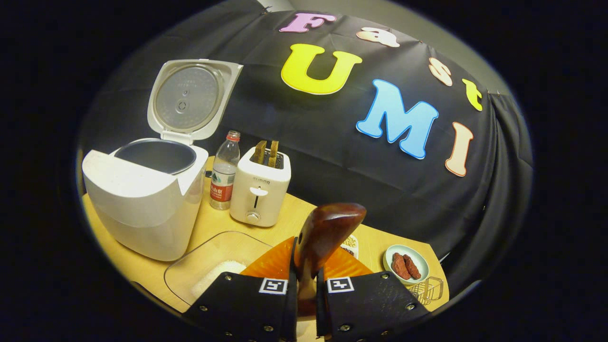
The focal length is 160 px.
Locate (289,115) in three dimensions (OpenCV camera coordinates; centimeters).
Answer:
(-6.2, -26.5, 56.1)

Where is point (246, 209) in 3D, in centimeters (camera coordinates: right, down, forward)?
(-13.4, 9.1, 32.3)

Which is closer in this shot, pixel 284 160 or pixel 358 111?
pixel 284 160

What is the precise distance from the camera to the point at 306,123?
563 mm

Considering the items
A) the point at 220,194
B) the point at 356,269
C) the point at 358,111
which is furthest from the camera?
the point at 358,111

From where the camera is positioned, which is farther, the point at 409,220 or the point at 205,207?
the point at 409,220

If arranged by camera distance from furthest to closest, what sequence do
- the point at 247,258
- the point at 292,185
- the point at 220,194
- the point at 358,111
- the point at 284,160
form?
the point at 292,185 → the point at 358,111 → the point at 284,160 → the point at 220,194 → the point at 247,258

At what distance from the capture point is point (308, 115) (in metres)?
0.553

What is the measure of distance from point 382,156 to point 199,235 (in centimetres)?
66.4

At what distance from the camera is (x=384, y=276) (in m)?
0.061

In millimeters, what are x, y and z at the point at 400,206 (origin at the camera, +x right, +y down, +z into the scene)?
(427, 163, 570)

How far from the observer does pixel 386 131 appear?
0.527m

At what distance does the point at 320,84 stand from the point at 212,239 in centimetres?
66.4

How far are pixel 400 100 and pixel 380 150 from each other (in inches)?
10.95

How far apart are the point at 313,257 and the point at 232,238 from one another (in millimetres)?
286

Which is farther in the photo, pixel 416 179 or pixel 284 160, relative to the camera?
pixel 416 179

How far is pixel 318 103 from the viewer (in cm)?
53.4

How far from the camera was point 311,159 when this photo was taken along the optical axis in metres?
0.598

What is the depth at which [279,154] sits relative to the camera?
0.452 metres

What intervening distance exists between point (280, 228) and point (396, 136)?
574mm

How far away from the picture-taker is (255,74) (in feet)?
1.696

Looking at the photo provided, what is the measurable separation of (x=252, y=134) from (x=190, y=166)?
16.94 inches

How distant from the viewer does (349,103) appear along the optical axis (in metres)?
0.520
